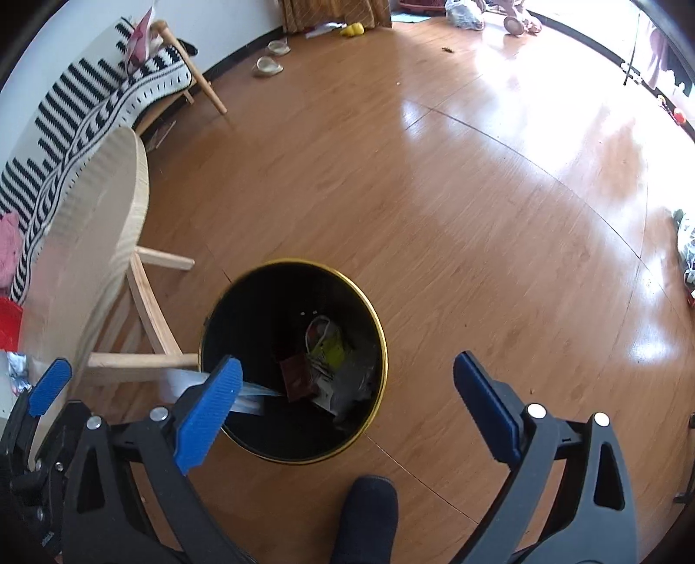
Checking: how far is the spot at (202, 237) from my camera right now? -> Roughly 0.728 m
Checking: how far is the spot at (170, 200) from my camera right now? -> Roughly 0.849 m
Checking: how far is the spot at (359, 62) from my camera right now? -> Roughly 0.898 m
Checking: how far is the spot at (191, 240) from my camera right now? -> Roughly 0.737 m
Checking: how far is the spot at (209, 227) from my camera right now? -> Roughly 0.733 m
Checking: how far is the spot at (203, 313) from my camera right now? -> Roughly 0.639 m
